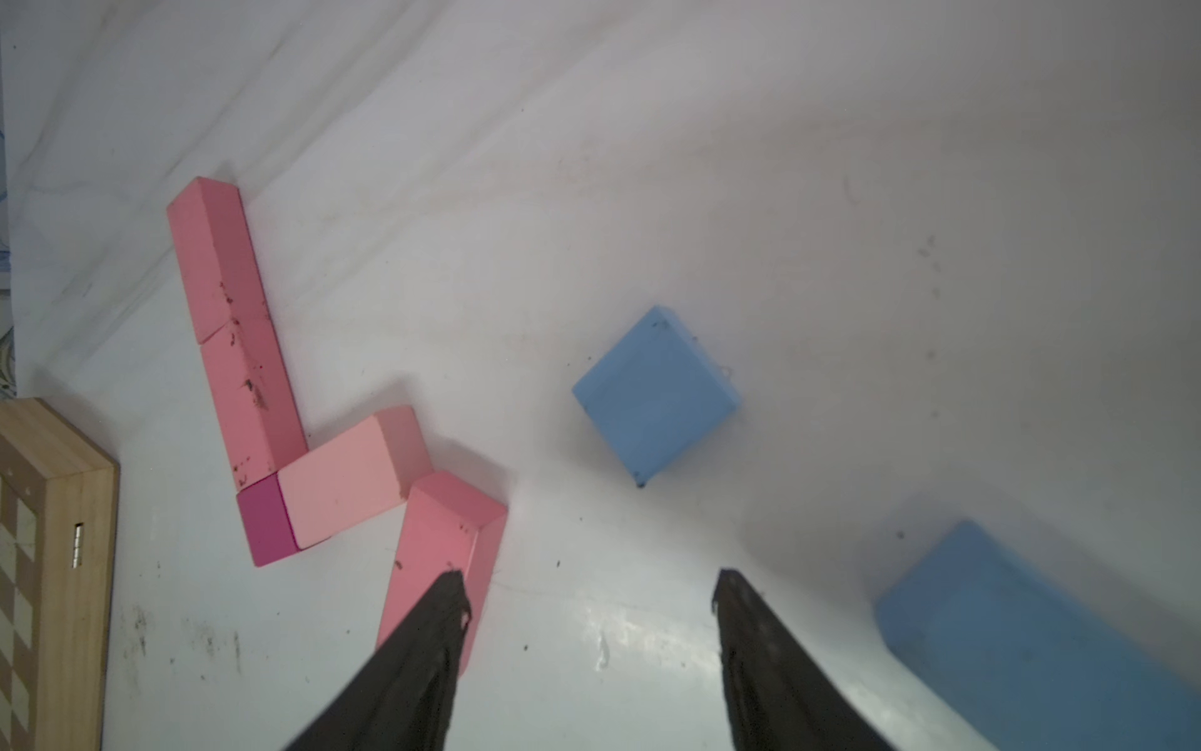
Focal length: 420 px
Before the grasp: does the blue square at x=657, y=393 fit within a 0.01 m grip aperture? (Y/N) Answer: N
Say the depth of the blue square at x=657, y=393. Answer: 10.1 cm
